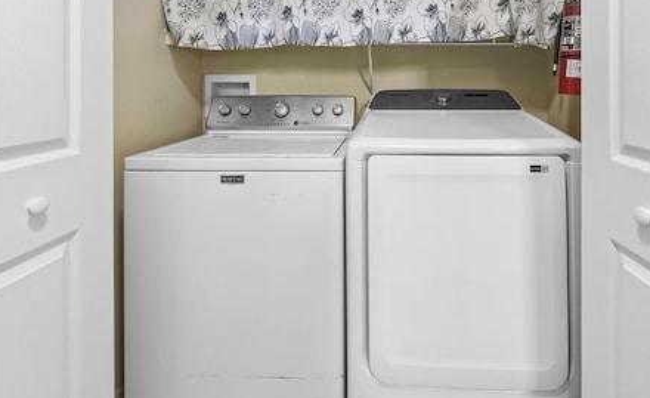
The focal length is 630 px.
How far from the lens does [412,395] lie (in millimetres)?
1812

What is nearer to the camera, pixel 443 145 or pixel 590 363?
pixel 590 363

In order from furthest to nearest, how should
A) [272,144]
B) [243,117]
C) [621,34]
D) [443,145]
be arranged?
[243,117]
[272,144]
[443,145]
[621,34]

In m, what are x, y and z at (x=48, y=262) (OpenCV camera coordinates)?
(-0.53, 0.12, 1.27)

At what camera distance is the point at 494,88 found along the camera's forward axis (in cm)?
272

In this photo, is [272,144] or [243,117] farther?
[243,117]

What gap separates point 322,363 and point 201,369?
369 mm

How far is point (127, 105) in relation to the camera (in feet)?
7.01

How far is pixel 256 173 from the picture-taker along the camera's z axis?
1906mm

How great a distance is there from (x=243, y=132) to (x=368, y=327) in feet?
3.75

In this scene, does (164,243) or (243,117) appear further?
(243,117)

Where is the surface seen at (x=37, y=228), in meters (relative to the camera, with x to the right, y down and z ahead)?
(-0.53, 0.05, 1.22)

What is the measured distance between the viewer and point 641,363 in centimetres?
116

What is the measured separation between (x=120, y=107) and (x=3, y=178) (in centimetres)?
101

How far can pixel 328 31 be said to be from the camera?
8.32 ft

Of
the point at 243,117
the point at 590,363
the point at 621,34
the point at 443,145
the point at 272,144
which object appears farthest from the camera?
the point at 243,117

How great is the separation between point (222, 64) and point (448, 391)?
1770 millimetres

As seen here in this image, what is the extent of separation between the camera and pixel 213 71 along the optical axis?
2.88 metres

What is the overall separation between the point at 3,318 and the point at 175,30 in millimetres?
1611

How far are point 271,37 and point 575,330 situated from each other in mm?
1611

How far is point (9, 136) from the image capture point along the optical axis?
3.67 ft

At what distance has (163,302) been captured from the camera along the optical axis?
1.98 meters

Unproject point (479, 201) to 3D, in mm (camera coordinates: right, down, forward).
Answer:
(429, 8, 1726)
